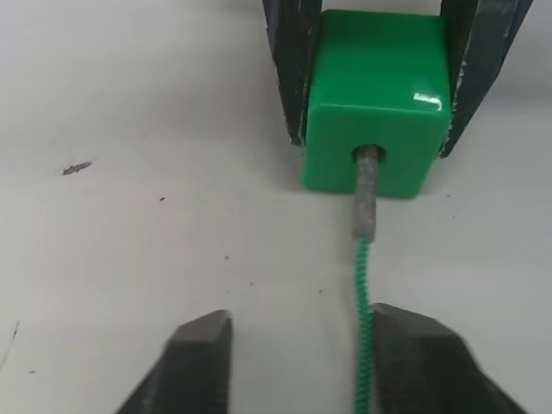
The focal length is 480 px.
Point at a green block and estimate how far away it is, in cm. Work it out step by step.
Pixel: (379, 90)
Edge pixels: (309, 98), (450, 109)
Size in the image = √((450 - 309)² + (109 - 98)²) = 141 px
Physical size ≈ 2.7 cm
Depth = focal length × physical size / size in the image = 480 × 2.7 / 141 = 9.2 cm
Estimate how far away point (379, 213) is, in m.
0.11
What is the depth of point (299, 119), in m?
0.10
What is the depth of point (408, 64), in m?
0.09
